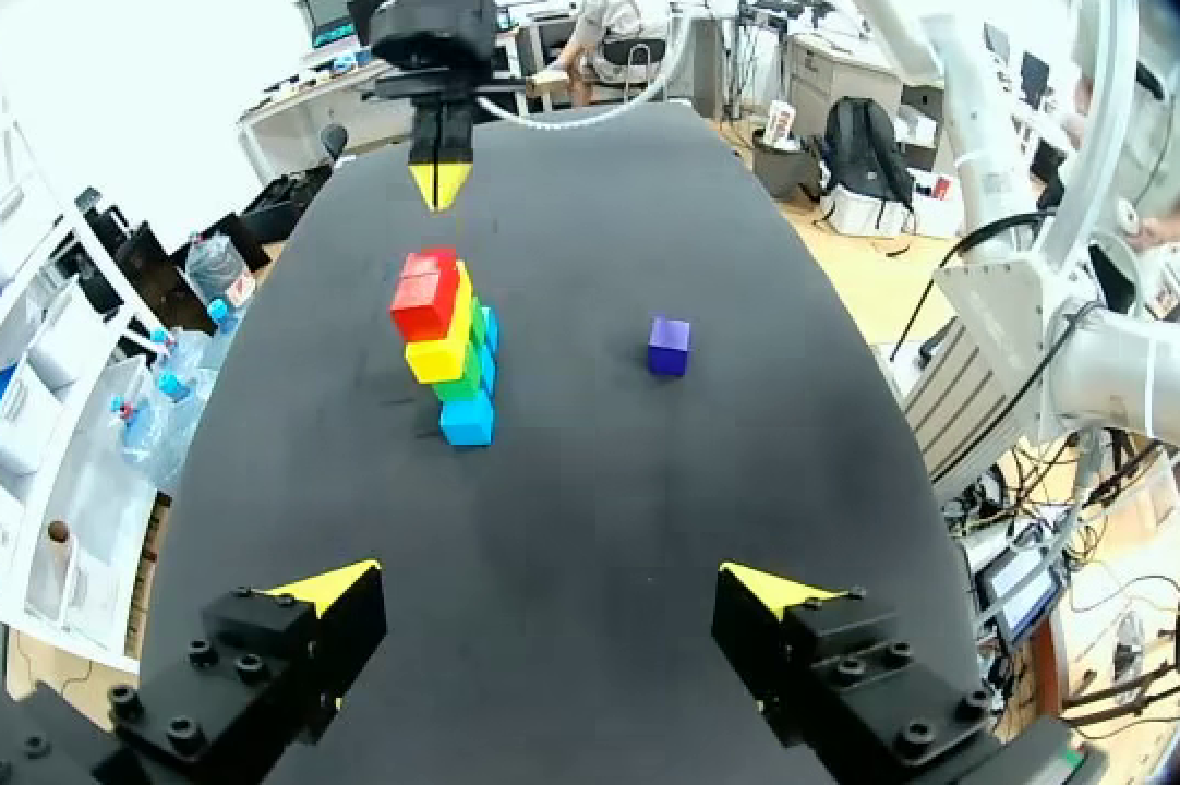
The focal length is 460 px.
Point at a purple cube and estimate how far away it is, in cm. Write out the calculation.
Location: (668, 347)
Edge pixels: (665, 374), (672, 320)
Size in the image = sqrt((672 - 665)^2 + (374 - 320)^2) = 54 px
Actual size ≈ 4.2 cm
Depth = focal length * actual size / size in the image = 460 * 4.2 / 54 = 35.8 cm
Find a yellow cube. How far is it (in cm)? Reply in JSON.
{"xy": [435, 360], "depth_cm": 28.6}
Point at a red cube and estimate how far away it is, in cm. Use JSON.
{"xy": [422, 310], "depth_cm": 26.5}
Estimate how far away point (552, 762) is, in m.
0.206
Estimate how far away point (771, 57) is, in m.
1.817
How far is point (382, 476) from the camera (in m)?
0.335
